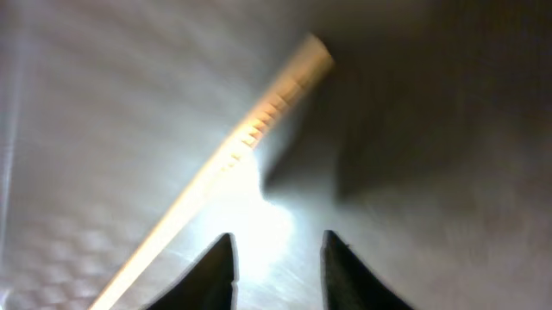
Prompt: Is the surface at [66, 250] farther from the camera than the surface at [465, 19]? (yes/no)
Response: yes

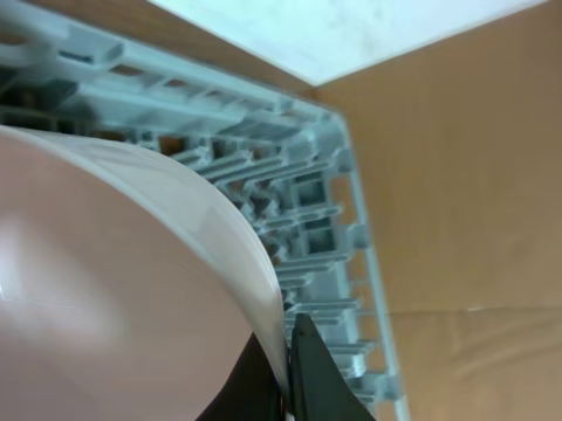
Prompt: Is the surface at [11, 92] farther from the camera than the surface at [418, 263]? (yes/no)
Response: no

